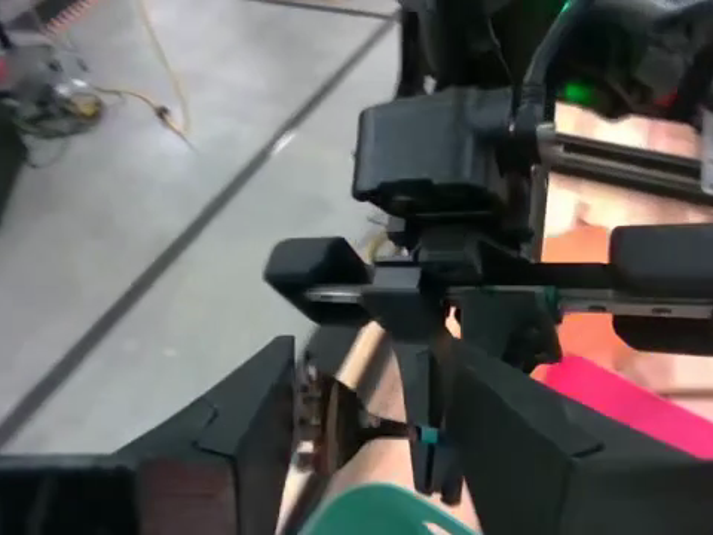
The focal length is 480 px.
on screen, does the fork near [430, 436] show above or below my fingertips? below
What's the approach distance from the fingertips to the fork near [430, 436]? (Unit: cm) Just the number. 5.5
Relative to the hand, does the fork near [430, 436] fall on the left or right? right
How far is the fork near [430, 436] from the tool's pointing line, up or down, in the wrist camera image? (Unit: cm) down 6.6
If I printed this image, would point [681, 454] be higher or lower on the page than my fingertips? lower
